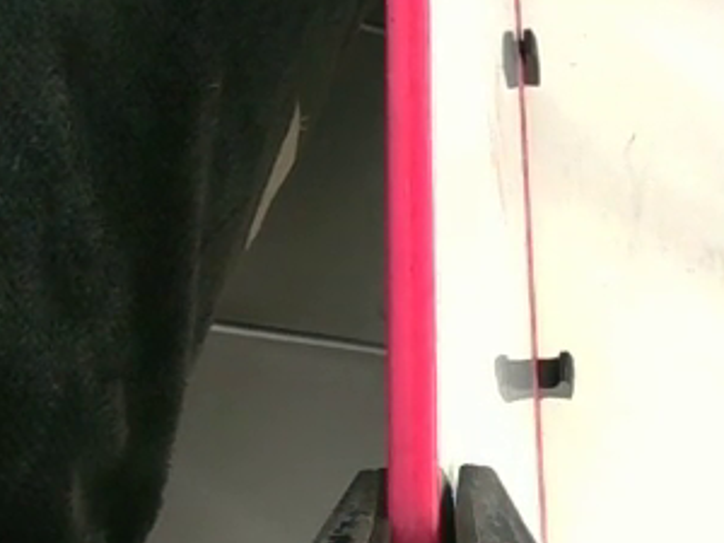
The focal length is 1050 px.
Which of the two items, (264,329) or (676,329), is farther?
(676,329)

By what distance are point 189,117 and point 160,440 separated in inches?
2.75

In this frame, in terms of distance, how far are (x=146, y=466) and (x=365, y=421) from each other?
18.3 centimetres

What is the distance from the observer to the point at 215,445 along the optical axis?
1.255ft

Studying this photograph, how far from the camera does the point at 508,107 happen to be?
51.4 centimetres

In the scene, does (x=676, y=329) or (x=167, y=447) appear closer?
(x=167, y=447)

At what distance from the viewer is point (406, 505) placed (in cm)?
11.8

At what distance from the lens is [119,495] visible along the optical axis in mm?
224

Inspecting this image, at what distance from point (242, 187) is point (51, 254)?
0.07 m

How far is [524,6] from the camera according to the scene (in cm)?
55.3

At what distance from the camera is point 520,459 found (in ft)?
1.42

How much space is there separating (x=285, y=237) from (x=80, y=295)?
0.23 m

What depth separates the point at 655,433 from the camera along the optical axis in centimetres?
48.3

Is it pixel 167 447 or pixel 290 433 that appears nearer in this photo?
pixel 167 447

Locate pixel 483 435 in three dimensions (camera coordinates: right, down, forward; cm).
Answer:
(5.1, 6.8, 42.4)

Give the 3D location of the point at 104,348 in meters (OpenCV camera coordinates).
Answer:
(-0.048, 0.015, 0.199)

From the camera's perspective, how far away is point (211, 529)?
0.37 meters

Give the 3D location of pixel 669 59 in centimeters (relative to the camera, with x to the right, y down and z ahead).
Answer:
(18.0, -12.3, 60.7)

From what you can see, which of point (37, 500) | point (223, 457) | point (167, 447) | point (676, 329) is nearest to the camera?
point (37, 500)

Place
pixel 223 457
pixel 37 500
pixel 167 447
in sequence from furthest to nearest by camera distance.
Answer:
pixel 223 457
pixel 167 447
pixel 37 500

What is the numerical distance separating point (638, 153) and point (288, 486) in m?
0.29

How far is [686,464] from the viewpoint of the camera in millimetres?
486

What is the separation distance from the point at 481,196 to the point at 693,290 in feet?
0.47
